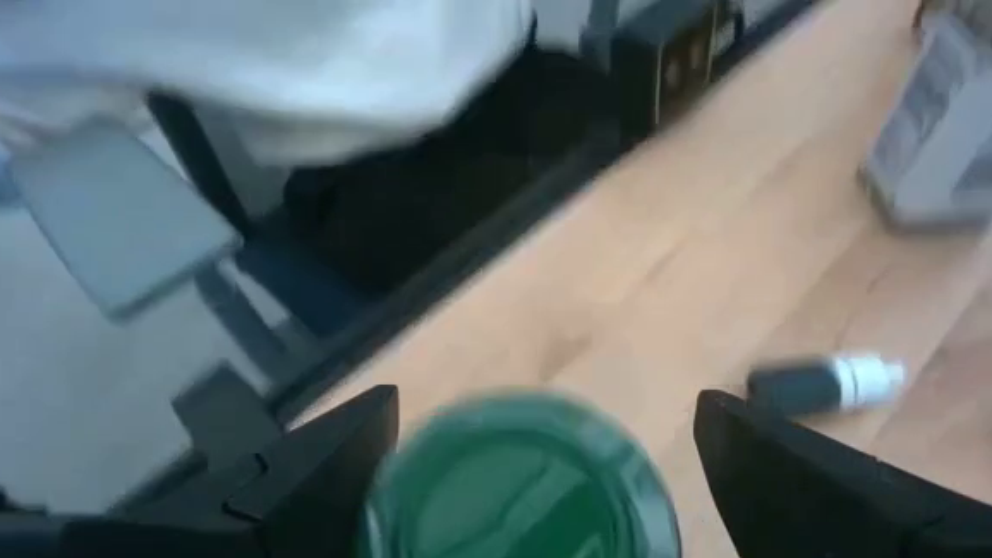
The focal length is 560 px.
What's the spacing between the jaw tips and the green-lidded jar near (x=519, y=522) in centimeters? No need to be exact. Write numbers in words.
four centimetres

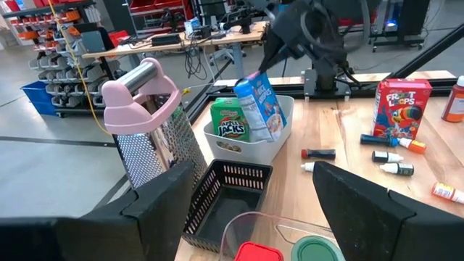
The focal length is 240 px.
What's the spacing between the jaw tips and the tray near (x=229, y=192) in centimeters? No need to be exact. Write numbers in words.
thirty-three centimetres

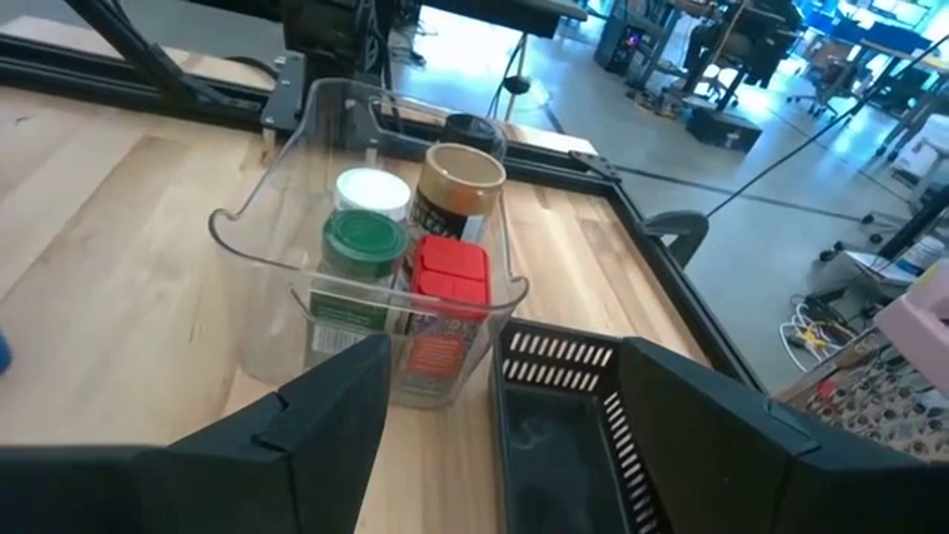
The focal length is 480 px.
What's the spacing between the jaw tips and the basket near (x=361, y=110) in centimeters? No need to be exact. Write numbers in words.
forty-two centimetres

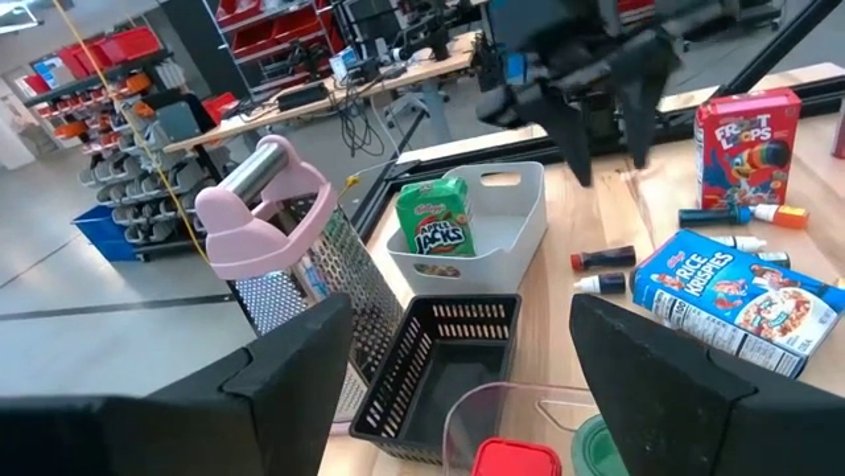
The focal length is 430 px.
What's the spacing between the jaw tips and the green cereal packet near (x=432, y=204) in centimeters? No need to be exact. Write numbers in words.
thirty-five centimetres

